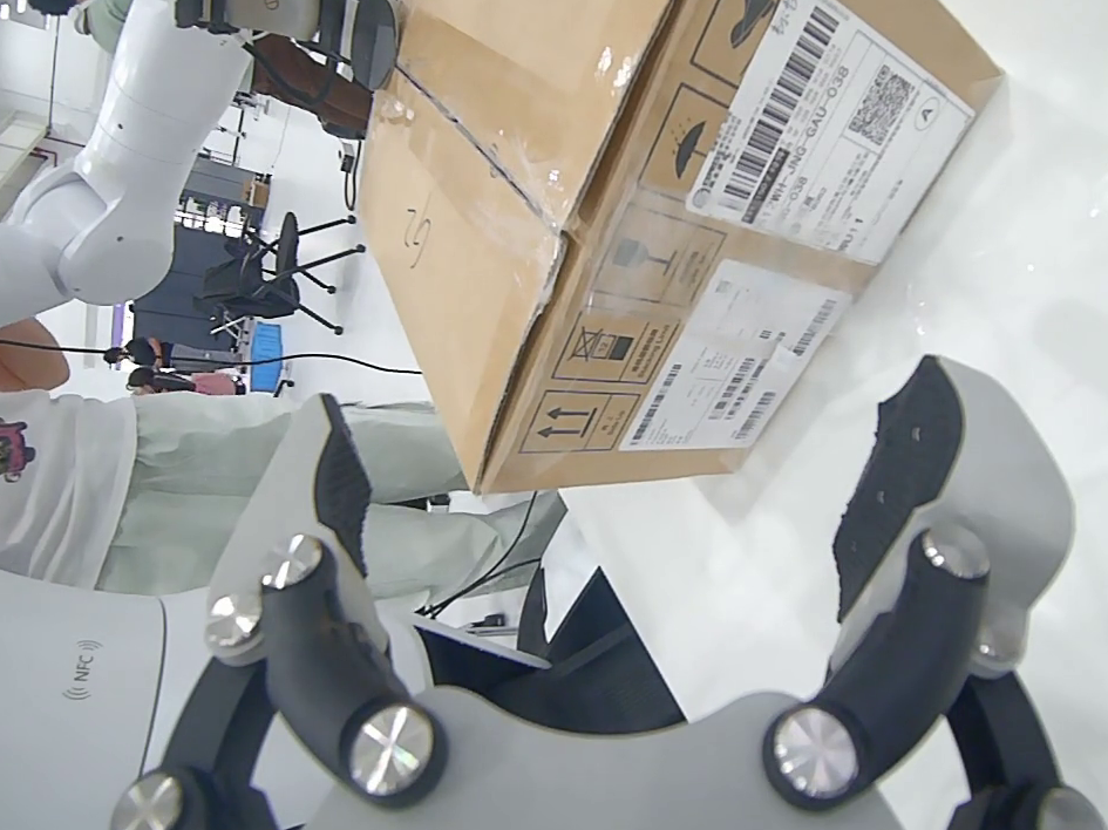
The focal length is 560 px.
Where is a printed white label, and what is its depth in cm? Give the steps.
Pixel: (835, 136)
Edges: (787, 239), (885, 40)
Span in pixels = √((885 − 787)² + (239 − 40)²) = 222 px
True span ≈ 7.6 cm
Distance from the camera = focal length × true span ÷ span in pixels = 560 × 7.6 ÷ 222 = 19.2 cm
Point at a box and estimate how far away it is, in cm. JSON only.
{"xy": [668, 106], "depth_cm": 16.8}
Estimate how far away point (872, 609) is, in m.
0.074
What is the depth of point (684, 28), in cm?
15.5
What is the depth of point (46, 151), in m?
4.567
